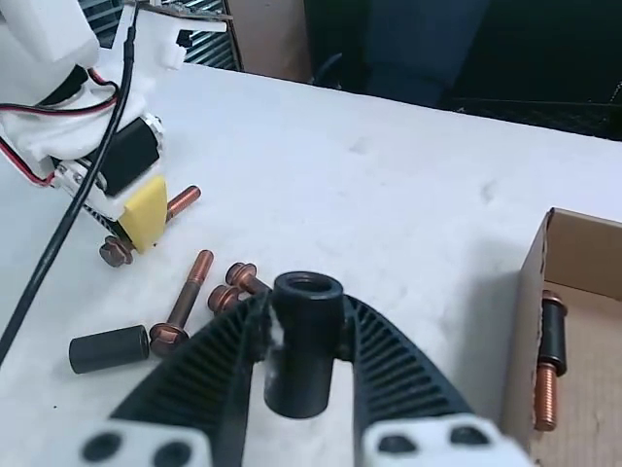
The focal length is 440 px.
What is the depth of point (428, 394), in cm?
9.2
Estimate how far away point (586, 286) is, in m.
0.257
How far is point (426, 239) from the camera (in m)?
0.293
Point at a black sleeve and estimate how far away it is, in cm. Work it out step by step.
Position in the image: (301, 341)
Opposite edges: (270, 343), (339, 348)
Apparent size = sqrt((339 - 270)**2 + (348 - 343)**2) = 69 px
Actual size ~ 2.0 cm
Distance = focal length * actual size / apparent size = 440 * 2.0 / 69 = 12.8 cm
